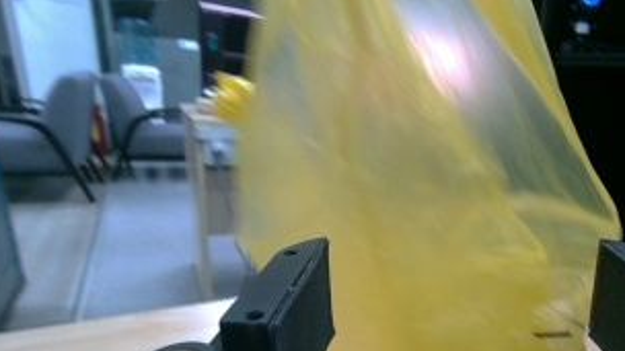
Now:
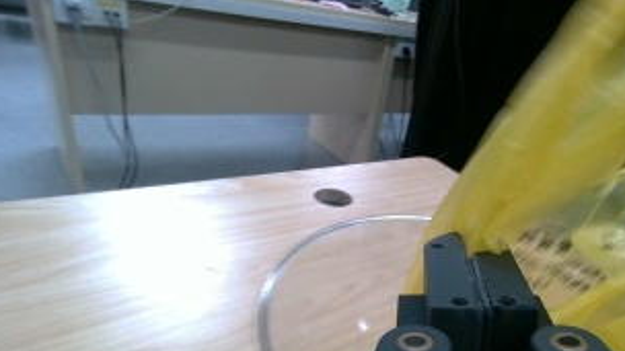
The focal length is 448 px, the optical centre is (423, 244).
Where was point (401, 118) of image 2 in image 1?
hidden
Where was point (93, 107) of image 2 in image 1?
[223, 229]
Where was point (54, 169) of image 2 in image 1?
[190, 282]
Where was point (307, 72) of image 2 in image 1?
hidden
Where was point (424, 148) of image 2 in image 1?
hidden
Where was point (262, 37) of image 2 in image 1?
hidden
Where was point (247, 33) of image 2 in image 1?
hidden
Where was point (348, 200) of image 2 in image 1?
hidden
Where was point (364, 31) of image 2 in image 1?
hidden
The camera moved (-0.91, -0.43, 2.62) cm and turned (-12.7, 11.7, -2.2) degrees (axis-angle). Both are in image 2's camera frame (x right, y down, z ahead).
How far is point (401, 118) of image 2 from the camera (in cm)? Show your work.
In image 1: hidden, so can't triangulate
Estimated depth ≈ 212.3 cm
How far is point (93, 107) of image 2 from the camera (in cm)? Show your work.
In image 1: (223, 229)
Lens distortion: small
With the camera's turn undone = (223, 229) rotated by (12.7, -11.7, 2.2) degrees = (92, 107)
Disparity in x = 92 - 93 = -1 px, too small to triangulate
Estimated depth ≈ 136.9 cm
